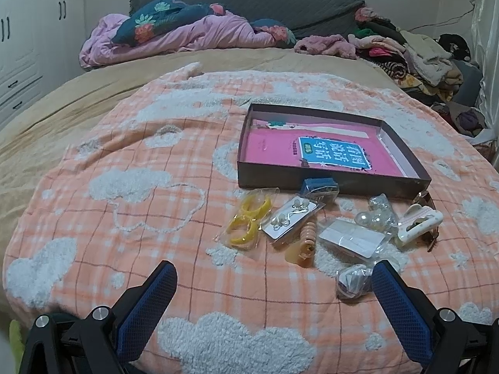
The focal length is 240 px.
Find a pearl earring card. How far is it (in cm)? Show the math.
Location: (293, 217)
Edge pixels: (266, 234), (311, 200)
Size in the image = √((311 - 266)² + (234 - 200)²) = 56 px
True size ≈ 6.8 cm
Distance = focal length × true size / size in the image = 240 × 6.8 / 56 = 29.1 cm
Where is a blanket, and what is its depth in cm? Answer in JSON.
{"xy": [235, 340], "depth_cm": 19.6}
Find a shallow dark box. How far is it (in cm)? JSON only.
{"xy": [273, 175], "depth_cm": 31.3}
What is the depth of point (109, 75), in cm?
87.9
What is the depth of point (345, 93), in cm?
72.0
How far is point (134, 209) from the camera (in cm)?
27.8
